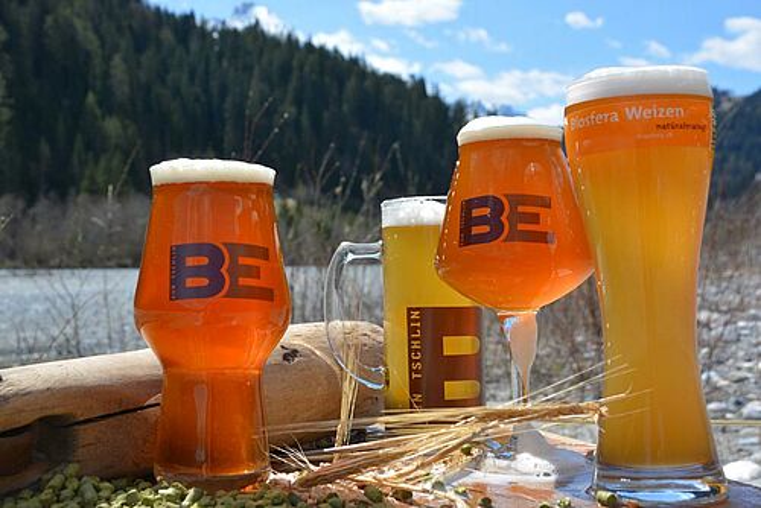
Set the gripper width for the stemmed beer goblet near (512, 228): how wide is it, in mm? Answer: Something like 75 mm.
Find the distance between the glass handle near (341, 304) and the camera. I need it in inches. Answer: Roughly 33.2 in from the viewpoint.
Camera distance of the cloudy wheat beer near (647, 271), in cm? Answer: The camera is 68.4 cm from the cloudy wheat beer near (647, 271).
